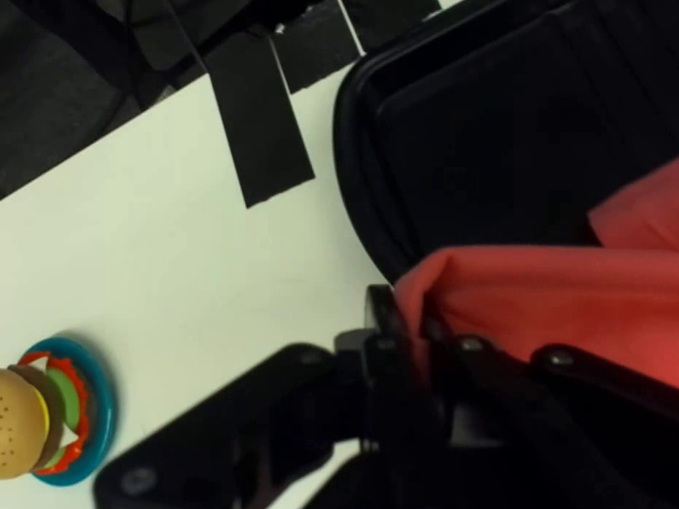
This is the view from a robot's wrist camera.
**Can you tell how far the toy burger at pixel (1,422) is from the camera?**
29.6 cm

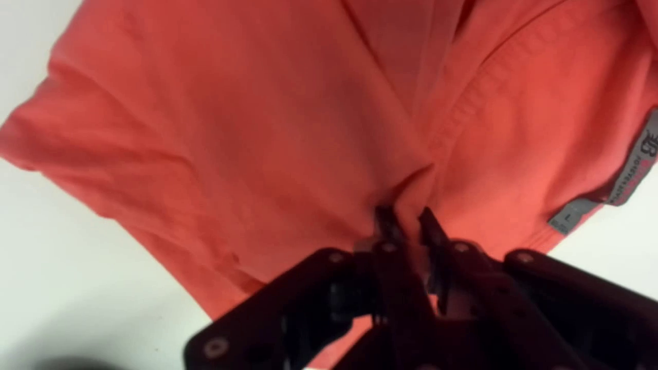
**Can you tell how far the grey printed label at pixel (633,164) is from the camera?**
16.4 cm

